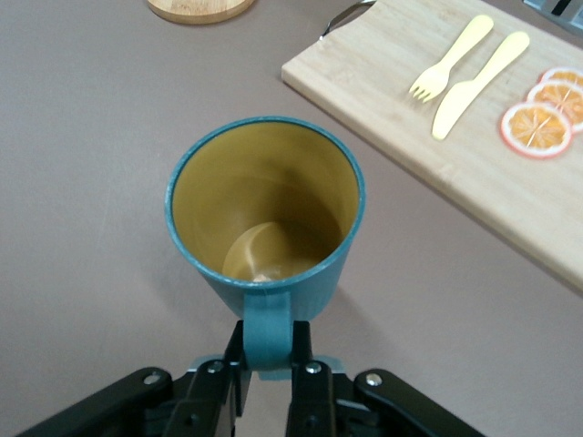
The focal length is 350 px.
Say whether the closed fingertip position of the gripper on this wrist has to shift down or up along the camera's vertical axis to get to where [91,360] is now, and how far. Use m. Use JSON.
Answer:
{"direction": "down", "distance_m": 0.033}

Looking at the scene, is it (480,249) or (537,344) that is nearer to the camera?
(537,344)

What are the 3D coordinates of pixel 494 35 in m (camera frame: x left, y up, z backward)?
(-0.211, 0.197, -0.369)

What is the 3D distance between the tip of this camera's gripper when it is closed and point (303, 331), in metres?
0.026

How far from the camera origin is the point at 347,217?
0.180m

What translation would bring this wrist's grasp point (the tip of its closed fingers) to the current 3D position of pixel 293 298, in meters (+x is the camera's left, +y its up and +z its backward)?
(-0.010, 0.030, 0.012)

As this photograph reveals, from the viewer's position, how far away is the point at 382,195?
11.85 inches

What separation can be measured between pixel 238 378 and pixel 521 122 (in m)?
0.324

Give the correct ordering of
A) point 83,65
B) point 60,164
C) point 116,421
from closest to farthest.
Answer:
1. point 116,421
2. point 60,164
3. point 83,65

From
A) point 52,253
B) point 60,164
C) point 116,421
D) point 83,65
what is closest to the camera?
point 116,421

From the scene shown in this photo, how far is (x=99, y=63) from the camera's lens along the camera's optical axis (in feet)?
1.209

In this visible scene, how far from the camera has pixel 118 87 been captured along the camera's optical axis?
0.353 meters

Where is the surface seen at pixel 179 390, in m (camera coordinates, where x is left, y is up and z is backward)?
(0.037, -0.055, -0.114)

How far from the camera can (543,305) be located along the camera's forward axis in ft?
0.854

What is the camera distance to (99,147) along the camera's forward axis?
319 mm

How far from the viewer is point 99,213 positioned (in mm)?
290

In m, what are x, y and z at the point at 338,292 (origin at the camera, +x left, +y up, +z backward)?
(-0.033, -0.052, -0.263)

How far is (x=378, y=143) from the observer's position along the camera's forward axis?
1.038 feet

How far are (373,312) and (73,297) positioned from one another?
221 mm

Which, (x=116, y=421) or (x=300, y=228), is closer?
(x=116, y=421)

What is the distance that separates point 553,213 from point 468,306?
0.106 m

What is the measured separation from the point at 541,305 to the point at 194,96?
1.149 ft

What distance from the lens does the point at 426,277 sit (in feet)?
0.884

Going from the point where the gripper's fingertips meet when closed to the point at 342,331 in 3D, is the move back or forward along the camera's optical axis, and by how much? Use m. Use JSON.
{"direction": "forward", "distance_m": 0.087}

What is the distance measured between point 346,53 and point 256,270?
246mm

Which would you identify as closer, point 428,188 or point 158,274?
point 158,274

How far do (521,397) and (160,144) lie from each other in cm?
34.4
